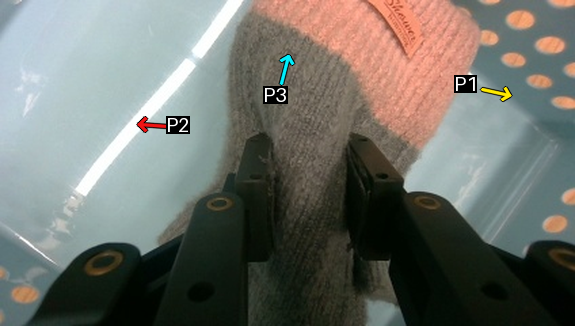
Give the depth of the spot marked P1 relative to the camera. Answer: 14.2 cm
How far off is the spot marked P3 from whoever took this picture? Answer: 10.1 cm
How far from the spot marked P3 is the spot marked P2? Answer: 7.7 cm
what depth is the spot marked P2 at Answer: 13.3 cm
